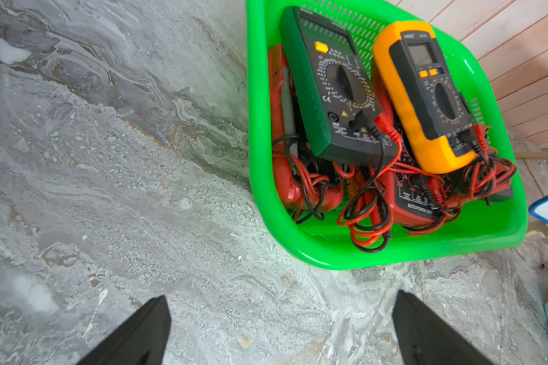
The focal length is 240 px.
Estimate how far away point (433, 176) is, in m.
0.236
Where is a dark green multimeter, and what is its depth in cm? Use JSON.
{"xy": [333, 86], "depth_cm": 20.3}
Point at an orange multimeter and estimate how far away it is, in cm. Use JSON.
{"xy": [431, 107], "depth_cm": 21.3}
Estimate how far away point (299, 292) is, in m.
0.248
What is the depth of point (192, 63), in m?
0.261
